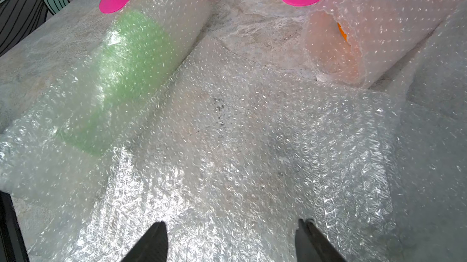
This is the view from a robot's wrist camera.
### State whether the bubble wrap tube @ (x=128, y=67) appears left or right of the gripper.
left

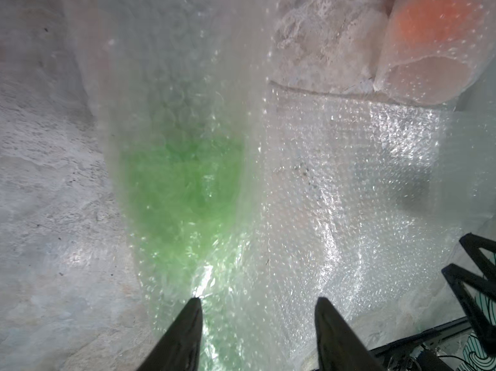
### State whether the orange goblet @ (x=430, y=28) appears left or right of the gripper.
right

